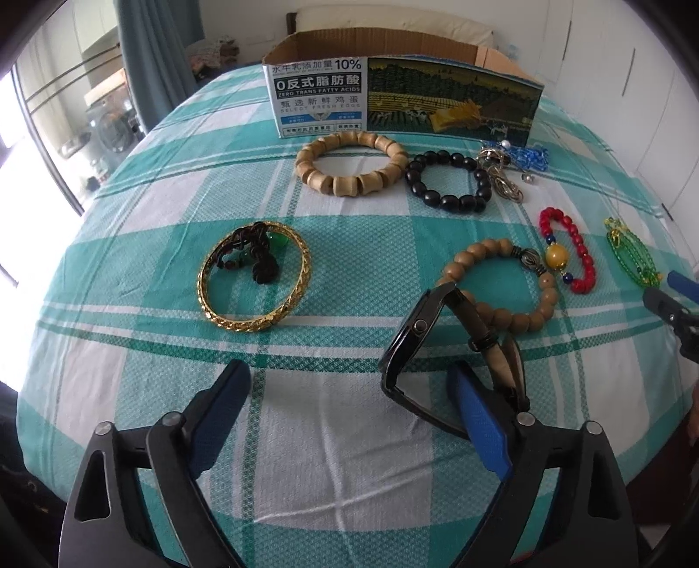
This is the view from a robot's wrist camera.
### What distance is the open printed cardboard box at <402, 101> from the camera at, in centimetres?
About 19.6 centimetres

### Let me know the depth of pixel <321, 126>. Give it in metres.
About 0.221 metres

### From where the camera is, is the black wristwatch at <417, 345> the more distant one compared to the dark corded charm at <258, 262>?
No

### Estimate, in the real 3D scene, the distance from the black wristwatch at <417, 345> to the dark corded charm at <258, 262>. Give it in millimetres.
About 90 millimetres

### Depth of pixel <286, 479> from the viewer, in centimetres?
About 9.0 centimetres

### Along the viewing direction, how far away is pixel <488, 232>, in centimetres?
About 15.8 centimetres

